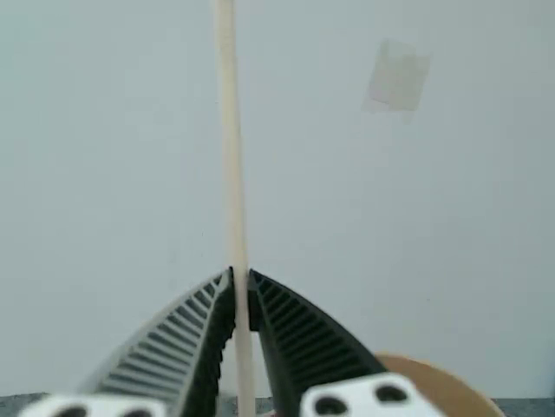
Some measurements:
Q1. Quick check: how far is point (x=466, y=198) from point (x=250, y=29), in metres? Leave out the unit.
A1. 0.267

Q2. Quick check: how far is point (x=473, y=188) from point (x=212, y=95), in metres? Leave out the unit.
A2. 0.273

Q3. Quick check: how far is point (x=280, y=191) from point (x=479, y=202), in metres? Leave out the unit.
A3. 0.206

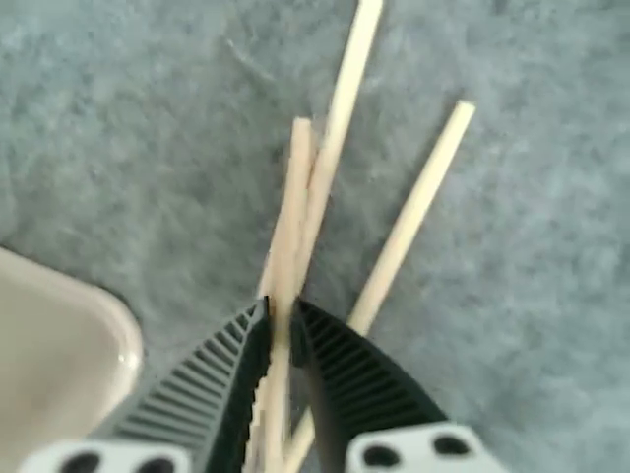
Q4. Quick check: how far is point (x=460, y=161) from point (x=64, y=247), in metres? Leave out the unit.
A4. 0.140

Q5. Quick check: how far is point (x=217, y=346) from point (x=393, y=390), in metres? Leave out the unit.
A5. 0.041

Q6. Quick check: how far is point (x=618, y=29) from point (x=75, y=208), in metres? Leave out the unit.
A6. 0.180

